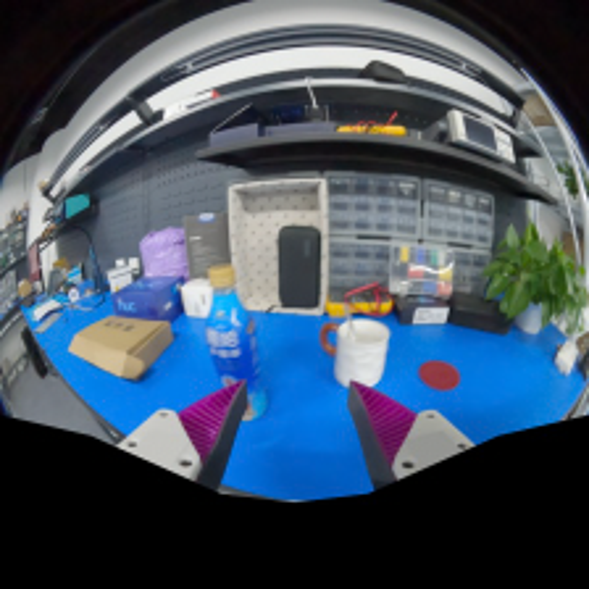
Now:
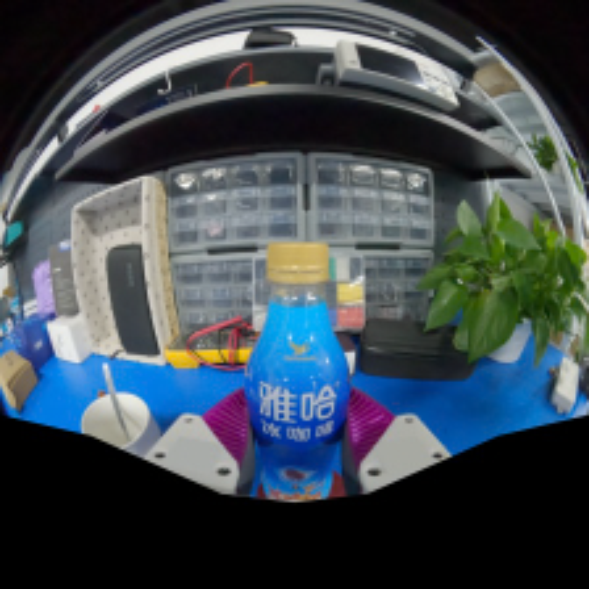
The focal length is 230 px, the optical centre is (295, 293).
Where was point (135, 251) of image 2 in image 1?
[313, 231]
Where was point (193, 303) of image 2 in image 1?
[339, 272]
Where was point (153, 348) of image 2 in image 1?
[313, 302]
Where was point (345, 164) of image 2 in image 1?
[445, 189]
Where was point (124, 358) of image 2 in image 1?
[280, 312]
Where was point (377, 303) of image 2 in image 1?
[456, 283]
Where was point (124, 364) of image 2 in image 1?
[280, 316]
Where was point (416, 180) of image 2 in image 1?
[484, 202]
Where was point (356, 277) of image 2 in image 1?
[448, 264]
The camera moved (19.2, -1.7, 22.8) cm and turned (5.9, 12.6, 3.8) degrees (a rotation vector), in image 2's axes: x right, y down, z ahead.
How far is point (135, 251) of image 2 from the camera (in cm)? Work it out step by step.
Match in image 1: (313, 231)
Lens distortion: too large to triangulate
Depth by eye ≈ 32.0 cm
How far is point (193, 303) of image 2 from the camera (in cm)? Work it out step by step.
Match in image 1: (339, 272)
Lens distortion: too large to triangulate
Depth by eye ≈ 44.4 cm
